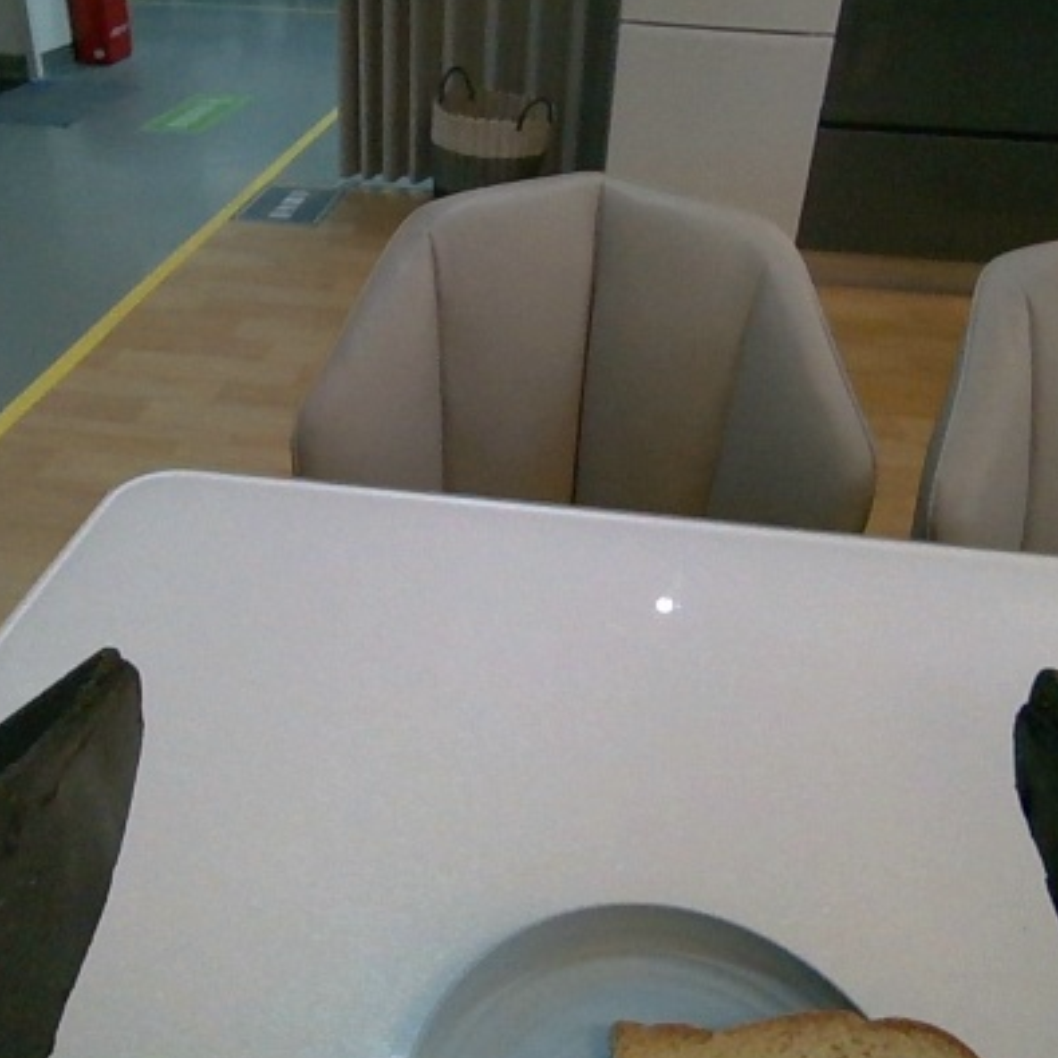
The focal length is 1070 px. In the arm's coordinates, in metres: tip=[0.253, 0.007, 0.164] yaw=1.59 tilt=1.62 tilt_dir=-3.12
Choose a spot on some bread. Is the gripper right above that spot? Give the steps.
Bread: at (831, 1056)
Where the gripper would land: below the image
Gap right in the image ≈ 0.132 m
Gap up in the image ≈ 0.167 m
Image right, in the arm's axes = (cos(yaw), sin(yaw)) = (cos(1.59), sin(1.59)) = (-0.019, 1.000)
Image up, in the arm's axes = (-sin(yaw), cos(yaw)) = (-1.000, -0.019)
Move = gap right × image right + gap up × image up = 0.132 × (-0.019, 1.000) + 0.167 × (-1.000, -0.019) = (-0.170, 0.129) m
Goal = tip + move = (0.253, 0.007) + (-0.170, 0.129) = (0.083, 0.136) m
Length of the move = √((-0.170)² + 0.129²) = 0.213 m
Lined up (within 0.02 m)? 0.213 ≥ 0.02, so no
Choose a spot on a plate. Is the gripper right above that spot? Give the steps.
Plate: at (520, 1024)
Where the gripper would land: below the image
Gap right in the image ≈ 0.021 m
Gap up in the image ≈ 0.202 m
Image right, in the arm's axes = (cos(yaw), sin(yaw)) = (cos(1.59), sin(1.59)) = (-0.019, 1.000)
Image up, in the arm's axes = (-sin(yaw), cos(yaw)) = (-1.000, -0.019)
Move = gap right × image right + gap up × image up = 0.021 × (-0.019, 1.000) + 0.202 × (-1.000, -0.019) = (-0.202, 0.017) m
Goal = tip + move = (0.253, 0.007) + (-0.202, 0.017) = (0.051, 0.024) m
Length of the move = √((-0.202)² + 0.017²) = 0.203 m
Lined up (within 0.02 m)? 0.203 ≥ 0.02, so no
